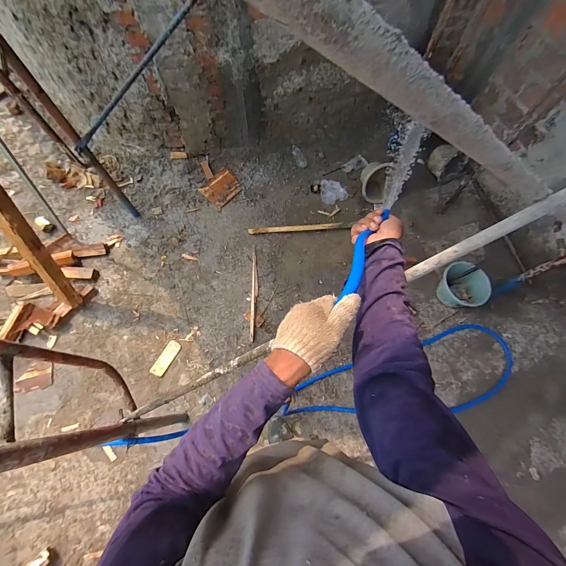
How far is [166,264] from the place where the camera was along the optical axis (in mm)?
1636

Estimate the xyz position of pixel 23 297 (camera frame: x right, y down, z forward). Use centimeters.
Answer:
(-142.6, 7.7, 154.2)

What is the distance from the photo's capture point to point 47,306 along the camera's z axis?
5.004 ft

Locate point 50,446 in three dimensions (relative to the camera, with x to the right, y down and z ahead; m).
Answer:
(-0.442, 0.311, 0.536)

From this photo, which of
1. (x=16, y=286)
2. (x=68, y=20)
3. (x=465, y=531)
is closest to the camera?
(x=465, y=531)

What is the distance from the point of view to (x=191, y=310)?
1.536 m

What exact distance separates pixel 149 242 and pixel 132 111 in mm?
762

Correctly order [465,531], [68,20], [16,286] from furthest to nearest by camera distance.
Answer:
[16,286], [68,20], [465,531]

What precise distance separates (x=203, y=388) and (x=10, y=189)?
187.0 centimetres

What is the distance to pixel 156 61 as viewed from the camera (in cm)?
140.7

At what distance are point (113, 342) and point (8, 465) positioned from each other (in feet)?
3.572

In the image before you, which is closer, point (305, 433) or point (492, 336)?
point (305, 433)

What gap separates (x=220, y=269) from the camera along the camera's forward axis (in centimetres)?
163.4

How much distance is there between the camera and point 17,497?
1.196m

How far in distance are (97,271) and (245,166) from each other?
114.9 centimetres

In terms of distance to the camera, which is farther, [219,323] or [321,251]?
[321,251]

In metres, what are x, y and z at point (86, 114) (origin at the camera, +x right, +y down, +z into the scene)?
(-1.229, -1.054, 1.746)

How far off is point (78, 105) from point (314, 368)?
225.8 centimetres

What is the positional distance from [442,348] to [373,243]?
4.240 ft

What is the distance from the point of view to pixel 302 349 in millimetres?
339

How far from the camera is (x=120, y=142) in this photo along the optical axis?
1.884 metres

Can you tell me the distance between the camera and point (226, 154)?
6.325ft
